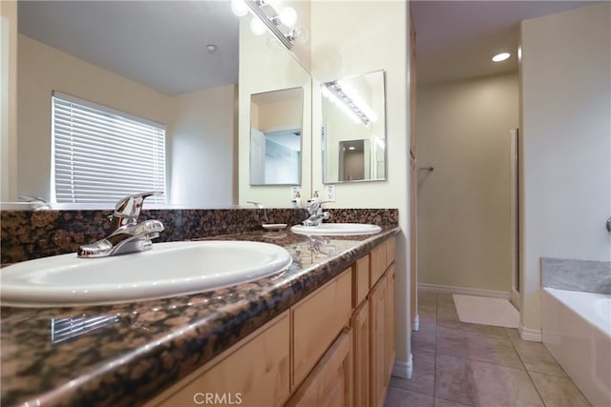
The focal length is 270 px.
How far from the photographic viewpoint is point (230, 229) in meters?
1.10

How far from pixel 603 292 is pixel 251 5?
109 inches

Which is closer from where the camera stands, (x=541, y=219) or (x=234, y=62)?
(x=234, y=62)

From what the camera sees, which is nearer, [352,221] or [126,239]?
[126,239]

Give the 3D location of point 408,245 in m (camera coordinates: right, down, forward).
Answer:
(0.62, 0.25, 1.63)

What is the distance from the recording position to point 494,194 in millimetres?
2818

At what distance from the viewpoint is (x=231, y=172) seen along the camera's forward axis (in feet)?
3.74

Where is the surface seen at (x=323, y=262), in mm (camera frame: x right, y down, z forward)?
(36, 120, 551)

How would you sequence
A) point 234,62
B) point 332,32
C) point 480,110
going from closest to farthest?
point 234,62 < point 332,32 < point 480,110

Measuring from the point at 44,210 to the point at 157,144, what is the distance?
329mm

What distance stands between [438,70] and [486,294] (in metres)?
2.37

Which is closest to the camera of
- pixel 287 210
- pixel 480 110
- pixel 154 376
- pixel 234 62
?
pixel 154 376

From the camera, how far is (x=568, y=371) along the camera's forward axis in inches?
60.6

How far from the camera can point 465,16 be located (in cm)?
204

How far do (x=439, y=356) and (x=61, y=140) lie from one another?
214 cm

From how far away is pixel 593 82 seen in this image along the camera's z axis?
187cm

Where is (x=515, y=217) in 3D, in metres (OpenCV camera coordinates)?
(2.01, 0.14, 2.59)

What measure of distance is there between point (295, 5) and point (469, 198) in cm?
249

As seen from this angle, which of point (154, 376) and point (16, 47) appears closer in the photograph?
point (154, 376)

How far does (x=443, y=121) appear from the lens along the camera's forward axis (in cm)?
299

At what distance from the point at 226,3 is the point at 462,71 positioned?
8.46ft

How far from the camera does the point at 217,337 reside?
0.27 m

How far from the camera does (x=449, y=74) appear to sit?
2.84 metres
